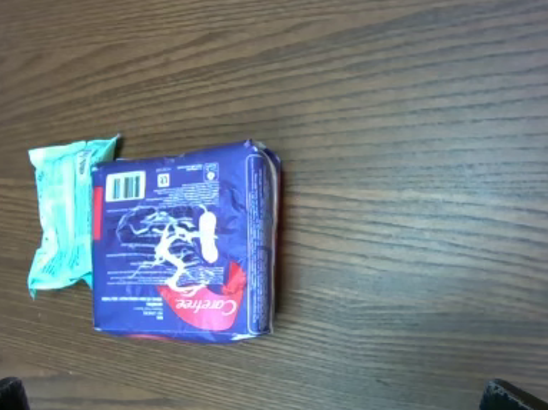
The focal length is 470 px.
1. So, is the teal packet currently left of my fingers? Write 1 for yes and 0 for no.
1
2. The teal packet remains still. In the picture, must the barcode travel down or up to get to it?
down
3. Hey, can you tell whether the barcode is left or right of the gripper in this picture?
left
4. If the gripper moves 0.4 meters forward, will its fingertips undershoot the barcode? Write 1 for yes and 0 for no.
0
